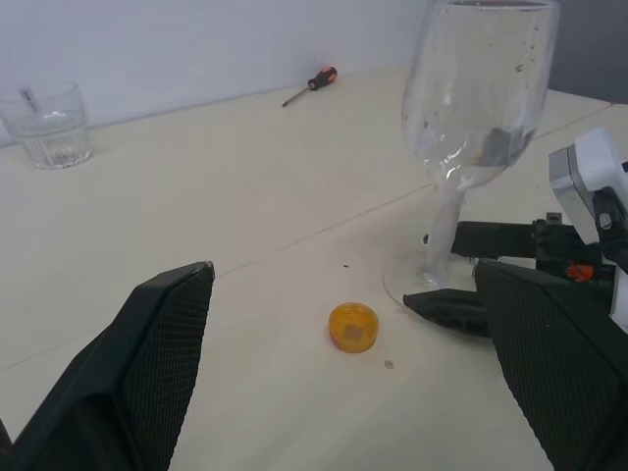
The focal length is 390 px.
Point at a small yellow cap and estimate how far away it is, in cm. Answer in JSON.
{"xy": [354, 323], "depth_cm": 22.8}
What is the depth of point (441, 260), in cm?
25.5
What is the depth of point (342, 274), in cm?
27.1
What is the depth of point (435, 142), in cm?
19.8
